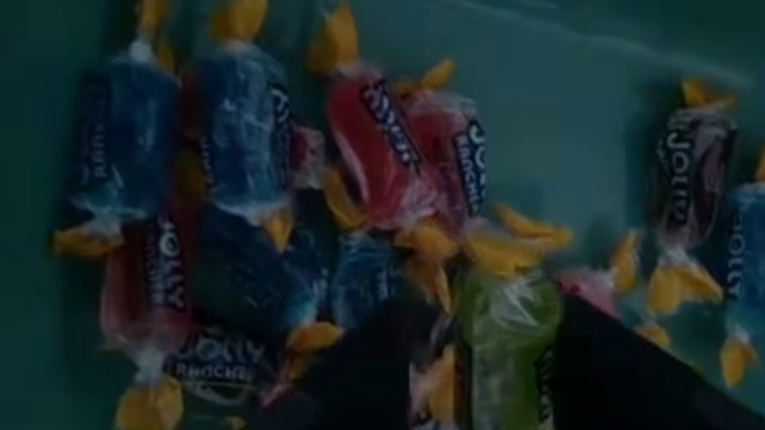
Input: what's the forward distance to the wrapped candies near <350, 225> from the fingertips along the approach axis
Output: 3.8cm
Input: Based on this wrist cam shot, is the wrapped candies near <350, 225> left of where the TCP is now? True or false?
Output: true
